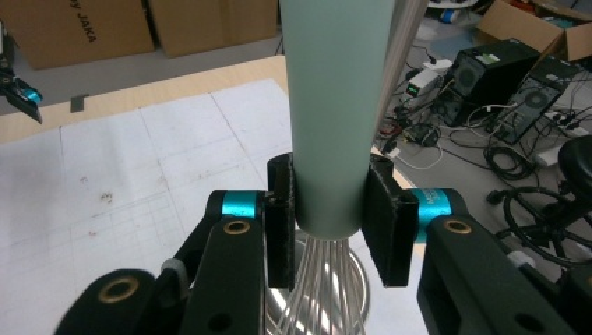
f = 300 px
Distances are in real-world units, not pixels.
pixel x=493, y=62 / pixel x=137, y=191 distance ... 1.56m.
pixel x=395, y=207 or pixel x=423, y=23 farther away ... Pixel x=423, y=23.
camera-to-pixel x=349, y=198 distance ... 0.09m.
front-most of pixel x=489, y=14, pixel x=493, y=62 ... Pixel x=493, y=62.
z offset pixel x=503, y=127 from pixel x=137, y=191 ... 1.10m.
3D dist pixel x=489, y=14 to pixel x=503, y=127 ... 1.23m.
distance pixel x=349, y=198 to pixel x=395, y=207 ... 0.02m.
